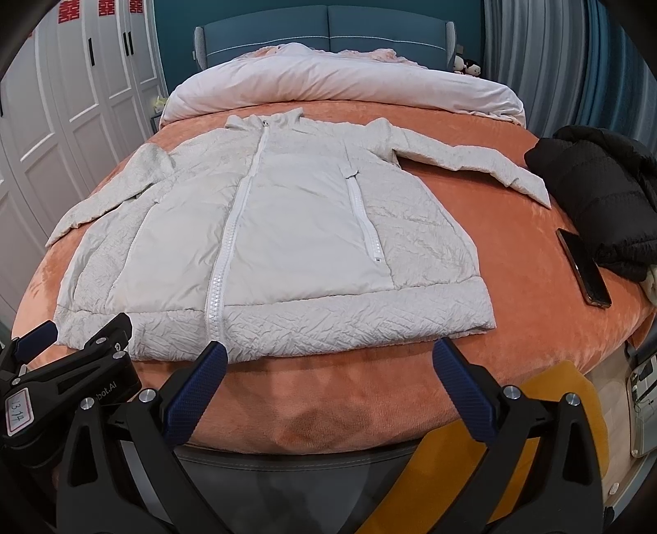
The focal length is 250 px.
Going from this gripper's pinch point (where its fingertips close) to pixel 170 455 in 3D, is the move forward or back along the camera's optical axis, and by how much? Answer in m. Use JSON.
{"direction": "back", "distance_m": 0.088}

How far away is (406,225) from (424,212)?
4.0cm

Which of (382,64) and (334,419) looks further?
(382,64)

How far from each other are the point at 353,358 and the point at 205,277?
0.152 meters

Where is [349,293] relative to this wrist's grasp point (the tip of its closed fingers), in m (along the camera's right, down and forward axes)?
(0.016, -0.016, 0.072)

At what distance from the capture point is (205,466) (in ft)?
0.484

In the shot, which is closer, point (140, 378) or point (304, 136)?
point (140, 378)

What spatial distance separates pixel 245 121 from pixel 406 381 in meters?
0.666

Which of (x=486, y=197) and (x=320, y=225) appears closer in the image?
(x=320, y=225)

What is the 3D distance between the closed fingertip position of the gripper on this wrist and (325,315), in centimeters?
5.4

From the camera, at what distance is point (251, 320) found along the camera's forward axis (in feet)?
0.608

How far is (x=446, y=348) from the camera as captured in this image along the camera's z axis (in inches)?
3.78

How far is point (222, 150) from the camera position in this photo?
0.475 meters

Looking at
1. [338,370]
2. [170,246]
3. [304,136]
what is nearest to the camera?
[338,370]

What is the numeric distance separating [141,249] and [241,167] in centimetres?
22.8

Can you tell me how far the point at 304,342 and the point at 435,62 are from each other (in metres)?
2.080

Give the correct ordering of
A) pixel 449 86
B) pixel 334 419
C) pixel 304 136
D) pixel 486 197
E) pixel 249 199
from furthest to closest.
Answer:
pixel 449 86 > pixel 304 136 > pixel 486 197 > pixel 249 199 > pixel 334 419

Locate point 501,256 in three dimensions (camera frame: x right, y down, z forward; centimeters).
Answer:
(22.9, -1.5, 27.6)

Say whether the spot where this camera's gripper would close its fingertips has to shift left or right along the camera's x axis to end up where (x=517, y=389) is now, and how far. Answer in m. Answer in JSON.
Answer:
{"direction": "right", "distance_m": 0.066}

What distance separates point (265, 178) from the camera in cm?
33.0

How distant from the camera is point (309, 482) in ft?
0.469

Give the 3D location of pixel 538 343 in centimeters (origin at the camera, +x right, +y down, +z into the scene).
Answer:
(23.0, 8.2, 19.6)

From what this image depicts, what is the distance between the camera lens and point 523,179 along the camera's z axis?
1.220ft

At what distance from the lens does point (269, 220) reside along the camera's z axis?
0.264 metres

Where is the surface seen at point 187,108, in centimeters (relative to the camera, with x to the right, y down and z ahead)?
(-62.6, -71.1, 83.3)

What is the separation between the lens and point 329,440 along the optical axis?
164 mm

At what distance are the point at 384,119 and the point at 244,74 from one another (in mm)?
715
